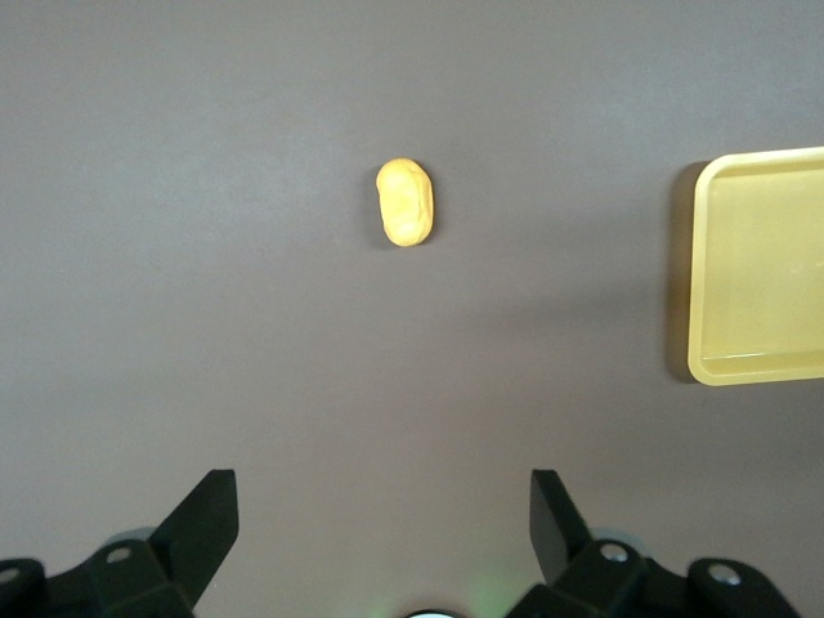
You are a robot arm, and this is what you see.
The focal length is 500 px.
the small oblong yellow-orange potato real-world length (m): 0.088
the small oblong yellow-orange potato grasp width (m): 0.055
